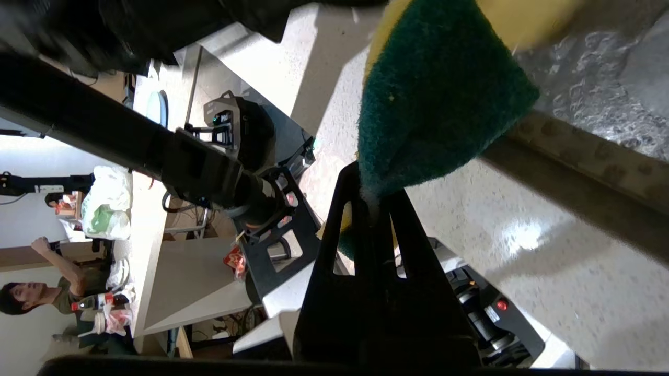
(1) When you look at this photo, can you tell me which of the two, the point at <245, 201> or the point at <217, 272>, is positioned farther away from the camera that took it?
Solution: the point at <217, 272>
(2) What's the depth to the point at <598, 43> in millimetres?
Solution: approximately 439 mm
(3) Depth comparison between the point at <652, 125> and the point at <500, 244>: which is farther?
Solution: the point at <652, 125>
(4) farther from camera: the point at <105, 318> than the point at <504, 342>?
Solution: yep
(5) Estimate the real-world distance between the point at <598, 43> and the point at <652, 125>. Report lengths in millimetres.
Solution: approximately 128 mm
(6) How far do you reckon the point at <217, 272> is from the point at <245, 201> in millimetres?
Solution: approximately 1503 mm
